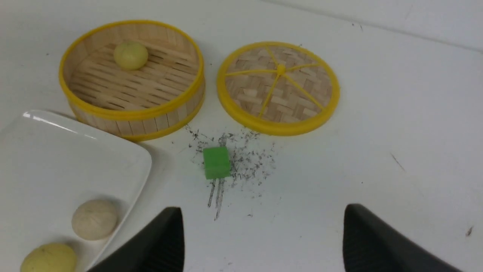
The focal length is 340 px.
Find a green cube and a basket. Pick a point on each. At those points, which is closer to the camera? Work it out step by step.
Green cube: pixel (217, 165), depth ≈ 48.1 cm
Basket: pixel (140, 103), depth ≈ 54.1 cm
Depths: 48.1 < 54.1
Answer: green cube
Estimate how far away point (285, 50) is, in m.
0.646
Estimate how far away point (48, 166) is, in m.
0.490
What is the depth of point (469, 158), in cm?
56.0
